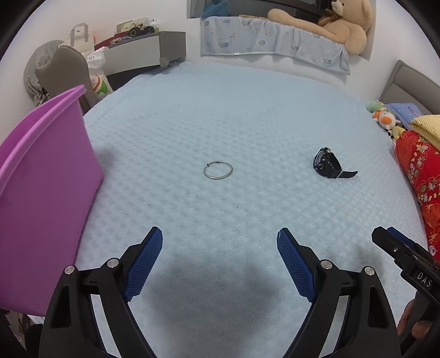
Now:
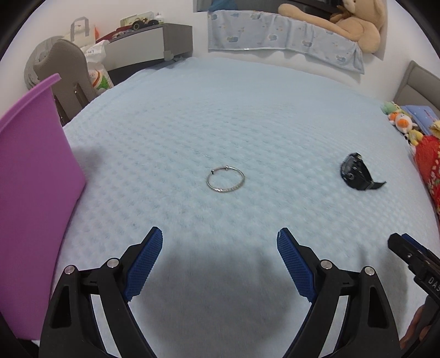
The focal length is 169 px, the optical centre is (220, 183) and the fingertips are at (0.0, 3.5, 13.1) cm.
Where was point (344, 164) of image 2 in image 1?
[316, 157]
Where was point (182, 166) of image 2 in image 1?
[184, 161]
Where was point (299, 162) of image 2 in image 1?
[276, 156]
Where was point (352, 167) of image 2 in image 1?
[321, 159]
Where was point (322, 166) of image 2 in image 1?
[297, 159]
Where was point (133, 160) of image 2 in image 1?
[143, 158]
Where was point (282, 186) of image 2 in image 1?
[262, 174]
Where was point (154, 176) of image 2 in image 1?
[163, 169]
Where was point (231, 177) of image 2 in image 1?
[222, 168]
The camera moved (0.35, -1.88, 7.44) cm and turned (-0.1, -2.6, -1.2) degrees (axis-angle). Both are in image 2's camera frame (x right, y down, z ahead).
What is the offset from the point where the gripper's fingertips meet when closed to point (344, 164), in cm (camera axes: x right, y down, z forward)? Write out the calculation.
Match in image 1: (316, 157)
Lens distortion: too large to triangulate
Depth ≈ 25.0 cm
Right of the camera ≈ 22.9 cm
Down from the camera ≈ -3.6 cm
Offset = (right, down, depth) - fingertips = (22.9, -3.6, 25.0) - (0.0, 3.5, 13.1) = (22.9, -7.1, 11.9) cm
Between the fingers? no
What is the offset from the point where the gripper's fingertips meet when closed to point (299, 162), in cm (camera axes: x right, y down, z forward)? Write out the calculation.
Match in image 1: (276, 156)
Lens distortion: too large to triangulate
Depth ≈ 26.4 cm
Right of the camera ≈ 13.4 cm
Down from the camera ≈ -3.7 cm
Offset = (right, down, depth) - fingertips = (13.4, -3.7, 26.4) - (0.0, 3.5, 13.1) = (13.4, -7.2, 13.3) cm
Between the fingers? no
